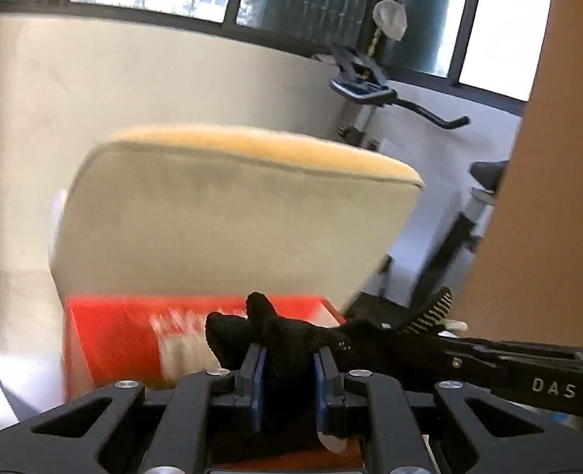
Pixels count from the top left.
foreground pick, point (492,216) vs point (334,243): point (334,243)
point (362,236) depth estimate (cm): 51.4
point (44,236) or point (311,15) farther away: point (311,15)
point (540,471) distance from point (492,216) (cm): 77.0
distant one of point (12,172), point (540,471): point (12,172)
point-to-point distance point (311,15)–point (12,172) (cm): 148.9
